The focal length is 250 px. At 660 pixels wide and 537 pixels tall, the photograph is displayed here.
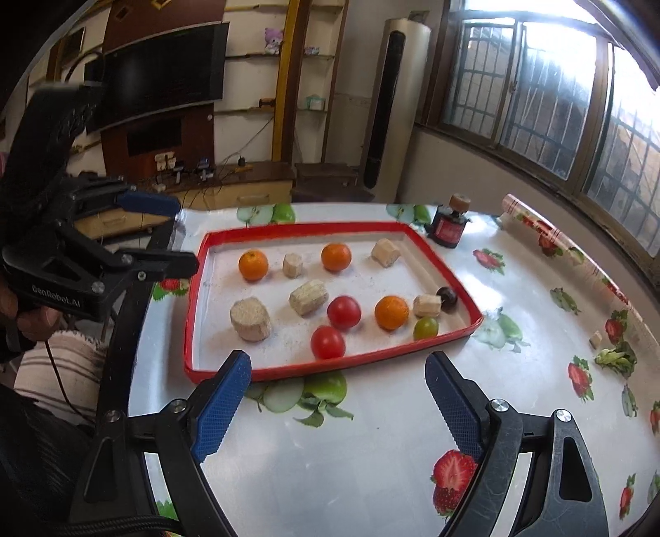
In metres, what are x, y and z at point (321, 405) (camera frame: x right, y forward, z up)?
(-0.012, 0.189, -0.098)

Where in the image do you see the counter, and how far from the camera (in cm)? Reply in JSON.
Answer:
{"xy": [371, 433], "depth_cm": 17.5}

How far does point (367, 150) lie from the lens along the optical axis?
1771 millimetres

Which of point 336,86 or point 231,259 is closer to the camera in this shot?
point 231,259

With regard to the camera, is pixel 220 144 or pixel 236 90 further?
pixel 220 144

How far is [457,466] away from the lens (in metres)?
0.153

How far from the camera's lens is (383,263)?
32.7 cm

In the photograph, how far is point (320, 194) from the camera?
1.196 metres

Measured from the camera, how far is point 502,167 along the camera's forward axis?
116.3cm

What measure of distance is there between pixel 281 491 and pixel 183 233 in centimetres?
33.7

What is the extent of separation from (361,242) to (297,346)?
199mm

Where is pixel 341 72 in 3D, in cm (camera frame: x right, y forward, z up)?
(3.7, 152.7, 171.9)

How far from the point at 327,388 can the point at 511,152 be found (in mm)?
1739

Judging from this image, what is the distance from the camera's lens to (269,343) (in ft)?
0.735

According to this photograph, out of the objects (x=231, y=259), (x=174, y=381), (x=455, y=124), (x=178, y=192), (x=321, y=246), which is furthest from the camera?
(x=455, y=124)

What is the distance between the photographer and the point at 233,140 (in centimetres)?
170.0

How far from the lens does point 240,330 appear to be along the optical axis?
8.30 inches
